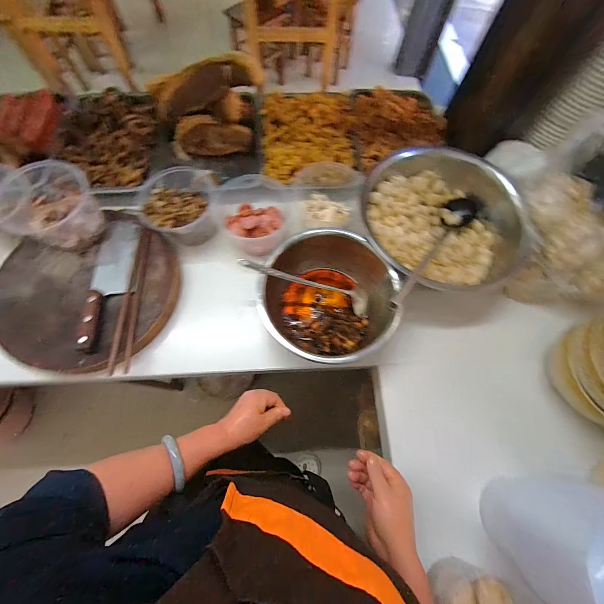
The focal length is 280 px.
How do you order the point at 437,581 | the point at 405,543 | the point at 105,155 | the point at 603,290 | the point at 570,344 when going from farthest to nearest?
the point at 105,155, the point at 603,290, the point at 570,344, the point at 437,581, the point at 405,543

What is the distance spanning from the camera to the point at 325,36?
173.0cm

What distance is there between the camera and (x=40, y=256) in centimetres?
57.6

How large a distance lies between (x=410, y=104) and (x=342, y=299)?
0.639 metres

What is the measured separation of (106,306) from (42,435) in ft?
3.710

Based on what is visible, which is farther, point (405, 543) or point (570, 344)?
point (570, 344)

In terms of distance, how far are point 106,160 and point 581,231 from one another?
1.106 metres

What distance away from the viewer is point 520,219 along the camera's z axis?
59.2 centimetres

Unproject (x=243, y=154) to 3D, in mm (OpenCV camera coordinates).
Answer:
(-164, -412, 782)

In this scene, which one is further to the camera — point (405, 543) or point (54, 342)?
point (54, 342)

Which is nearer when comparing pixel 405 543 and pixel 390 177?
pixel 405 543

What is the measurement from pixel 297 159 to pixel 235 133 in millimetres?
229

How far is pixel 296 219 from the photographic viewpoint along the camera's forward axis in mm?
650

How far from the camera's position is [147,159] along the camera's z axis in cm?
73.7

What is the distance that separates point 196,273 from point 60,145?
1.776 ft

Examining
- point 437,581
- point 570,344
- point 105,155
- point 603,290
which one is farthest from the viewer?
point 105,155

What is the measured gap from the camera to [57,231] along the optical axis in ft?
1.893

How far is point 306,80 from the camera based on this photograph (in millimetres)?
2180

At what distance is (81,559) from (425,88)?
9.836 ft

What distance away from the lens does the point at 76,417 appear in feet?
4.077

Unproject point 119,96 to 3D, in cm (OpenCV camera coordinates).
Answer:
(-50.9, -57.2, 78.1)

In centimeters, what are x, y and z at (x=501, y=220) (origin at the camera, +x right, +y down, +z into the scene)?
(46.6, -19.1, 65.5)

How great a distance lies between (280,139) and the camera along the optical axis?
0.732 metres
